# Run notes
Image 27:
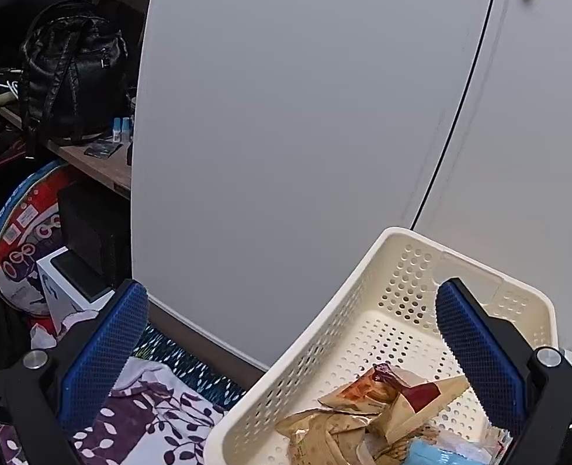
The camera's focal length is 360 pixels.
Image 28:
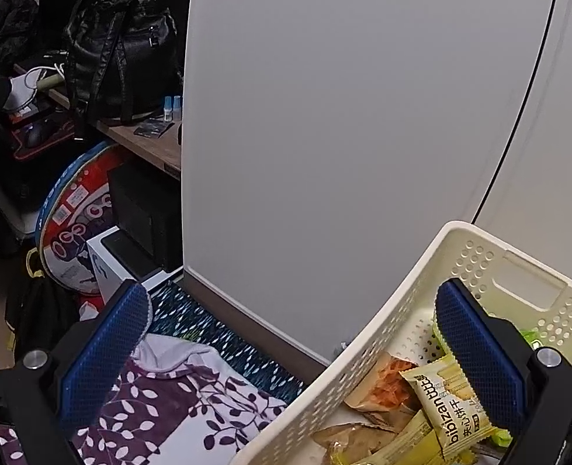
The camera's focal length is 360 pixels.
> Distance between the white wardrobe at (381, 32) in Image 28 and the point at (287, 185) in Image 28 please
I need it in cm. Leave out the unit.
23.2
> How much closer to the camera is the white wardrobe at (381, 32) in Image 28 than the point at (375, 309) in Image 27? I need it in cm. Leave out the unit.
7.6
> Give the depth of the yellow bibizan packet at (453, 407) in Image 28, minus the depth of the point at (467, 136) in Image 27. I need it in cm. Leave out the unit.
-13.4
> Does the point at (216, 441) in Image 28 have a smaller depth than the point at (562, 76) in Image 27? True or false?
false
